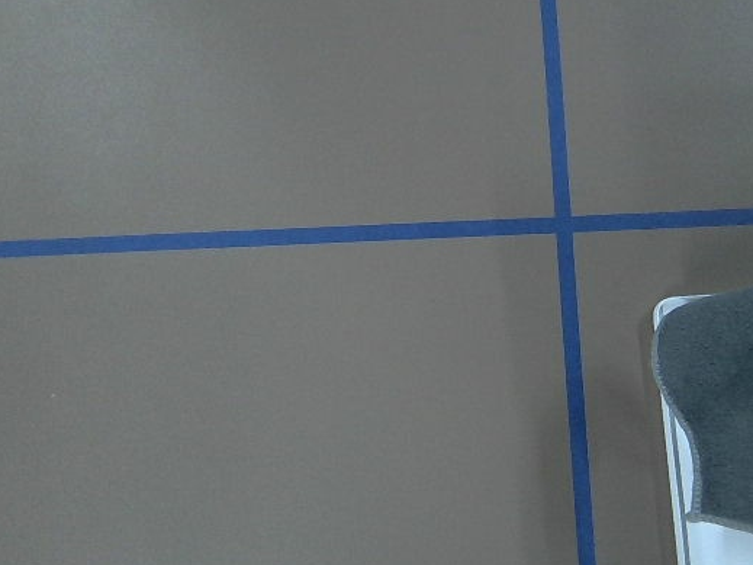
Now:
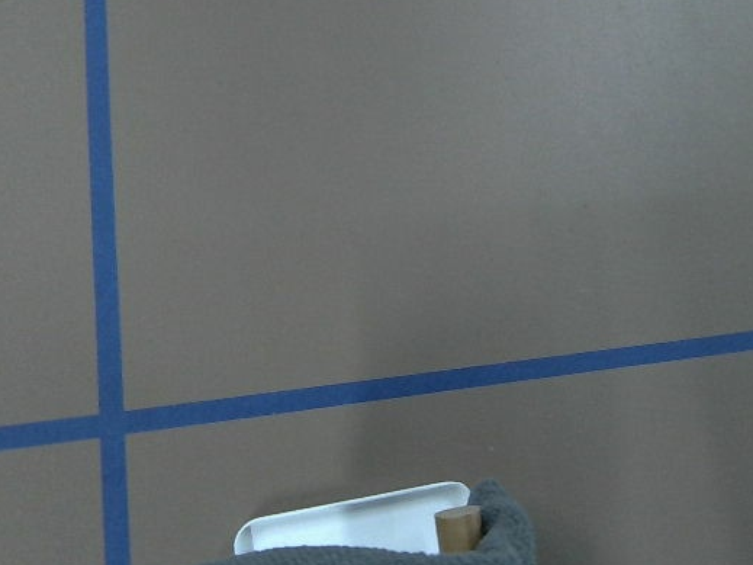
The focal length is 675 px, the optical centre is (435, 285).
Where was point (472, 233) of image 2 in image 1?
out of view
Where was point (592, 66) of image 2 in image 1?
out of view
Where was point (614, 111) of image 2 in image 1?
out of view
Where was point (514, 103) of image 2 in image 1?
out of view
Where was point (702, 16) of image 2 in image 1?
out of view
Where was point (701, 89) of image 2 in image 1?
out of view
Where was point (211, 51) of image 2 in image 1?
out of view
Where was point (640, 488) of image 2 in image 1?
out of view
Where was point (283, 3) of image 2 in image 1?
out of view
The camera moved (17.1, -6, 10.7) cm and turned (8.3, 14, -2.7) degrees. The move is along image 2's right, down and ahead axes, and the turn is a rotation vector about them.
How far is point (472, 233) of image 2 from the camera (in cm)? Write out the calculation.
Match in image 1: out of view, so can't triangulate
Depth by eye ≈ 39.5 cm
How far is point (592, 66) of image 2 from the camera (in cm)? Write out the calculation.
Match in image 1: out of view, so can't triangulate
Depth by eye ≈ 44.4 cm
